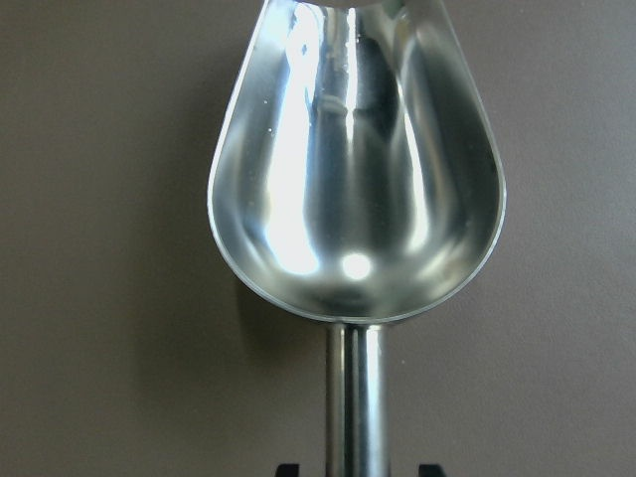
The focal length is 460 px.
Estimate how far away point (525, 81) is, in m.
0.200
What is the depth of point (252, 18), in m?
0.212
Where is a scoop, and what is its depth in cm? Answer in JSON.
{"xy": [356, 193], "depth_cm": 18.3}
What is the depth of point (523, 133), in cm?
19.6
